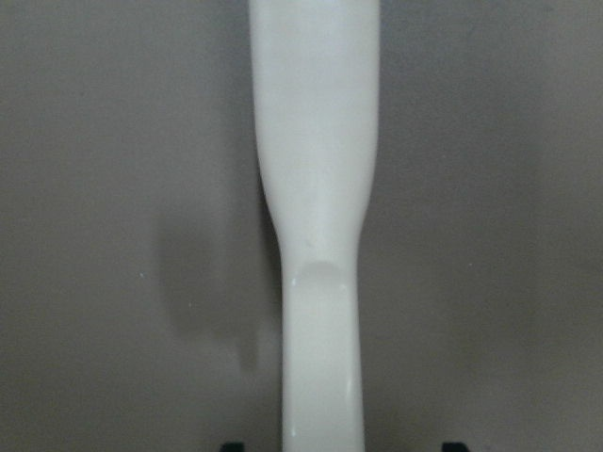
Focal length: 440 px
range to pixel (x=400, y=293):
0.20 m
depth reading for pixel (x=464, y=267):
0.19 m
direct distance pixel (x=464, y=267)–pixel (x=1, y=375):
0.22 m
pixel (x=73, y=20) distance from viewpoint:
0.19 m
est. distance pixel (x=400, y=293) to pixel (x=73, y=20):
0.19 m
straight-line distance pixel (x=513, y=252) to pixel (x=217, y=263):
0.13 m
